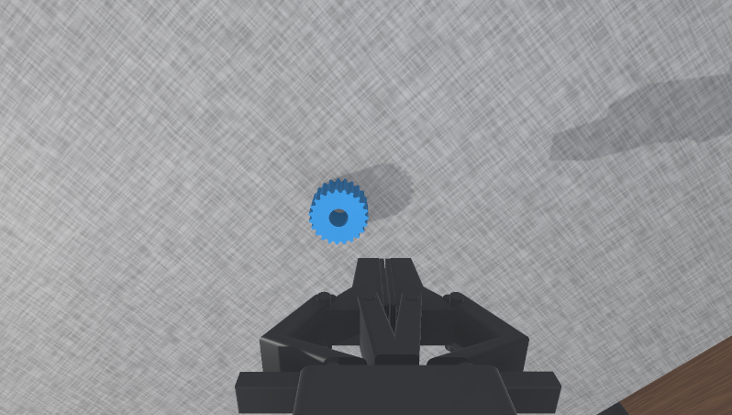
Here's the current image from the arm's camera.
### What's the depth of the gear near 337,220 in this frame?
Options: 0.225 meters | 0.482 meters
0.225 meters

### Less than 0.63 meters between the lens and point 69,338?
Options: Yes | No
Yes

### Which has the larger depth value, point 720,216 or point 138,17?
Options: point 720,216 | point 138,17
point 720,216

